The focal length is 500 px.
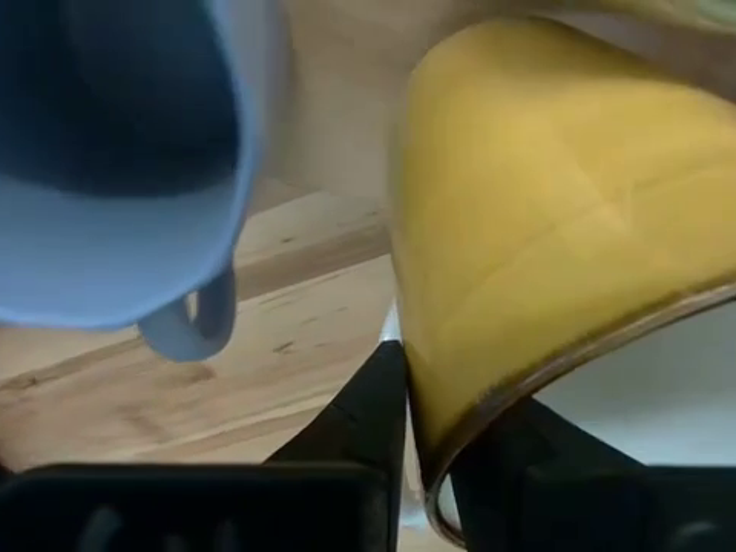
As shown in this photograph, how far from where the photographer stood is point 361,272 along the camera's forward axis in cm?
26.2

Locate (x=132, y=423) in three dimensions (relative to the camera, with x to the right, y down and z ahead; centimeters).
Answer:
(-15.3, 9.6, 32.5)

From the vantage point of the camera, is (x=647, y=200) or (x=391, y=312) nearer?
(x=647, y=200)

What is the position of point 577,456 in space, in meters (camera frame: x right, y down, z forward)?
(0.025, 0.022, 0.059)

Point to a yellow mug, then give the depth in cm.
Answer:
[580,244], 6.5 cm

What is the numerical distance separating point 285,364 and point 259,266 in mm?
68

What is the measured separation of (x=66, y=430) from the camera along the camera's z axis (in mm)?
328

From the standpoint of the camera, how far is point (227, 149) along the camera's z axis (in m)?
0.173

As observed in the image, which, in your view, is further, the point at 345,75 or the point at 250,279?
the point at 250,279

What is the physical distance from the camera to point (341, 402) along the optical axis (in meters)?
0.076

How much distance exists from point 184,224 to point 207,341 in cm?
3.1

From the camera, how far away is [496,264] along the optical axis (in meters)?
0.072

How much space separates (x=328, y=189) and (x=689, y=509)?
0.549ft

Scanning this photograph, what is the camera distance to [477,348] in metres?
0.068

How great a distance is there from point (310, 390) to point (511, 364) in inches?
10.14

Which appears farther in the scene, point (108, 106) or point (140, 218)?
point (108, 106)

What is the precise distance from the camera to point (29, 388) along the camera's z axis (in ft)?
1.010

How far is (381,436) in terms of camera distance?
0.065 metres
